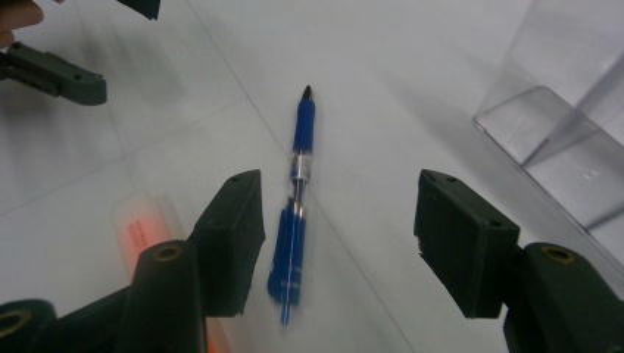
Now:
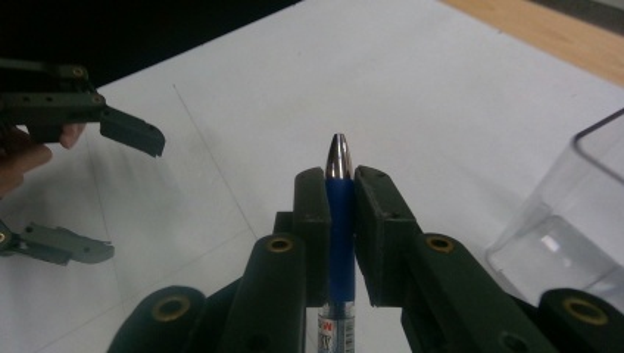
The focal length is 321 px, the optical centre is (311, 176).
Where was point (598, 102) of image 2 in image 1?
out of view
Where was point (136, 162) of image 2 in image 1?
[134, 43]
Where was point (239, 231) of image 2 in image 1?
[236, 100]
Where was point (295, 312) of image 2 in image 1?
on the gripper
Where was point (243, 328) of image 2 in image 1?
on the gripper
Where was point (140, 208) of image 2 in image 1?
[139, 81]
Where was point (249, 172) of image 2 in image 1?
[247, 51]
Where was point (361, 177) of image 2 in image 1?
on the gripper
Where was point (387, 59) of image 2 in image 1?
out of view
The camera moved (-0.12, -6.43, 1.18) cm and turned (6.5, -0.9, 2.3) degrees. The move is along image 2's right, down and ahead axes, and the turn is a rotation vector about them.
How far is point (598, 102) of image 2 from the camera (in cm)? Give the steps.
In image 1: out of view, so can't triangulate
Depth by eye: about 24.5 cm
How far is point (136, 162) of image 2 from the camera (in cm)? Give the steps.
In image 1: (134, 43)
Lens distortion: small
Without the rotation = (134, 43) rotated by (-6.5, 0.9, -2.3) degrees = (143, 91)
Disparity in y = 91 - 162 = -71 px
Pixels from centre = 91 - 176 = -85 px
Depth = (focal length * move down - pixels from centre * move ahead) / disparity = (321 * (-6.43) - (-85) * 1.18) / (-71) = (-2064.03 - (-100.3)) / (-71) = -1963.73 / (-71) = 27.7 cm
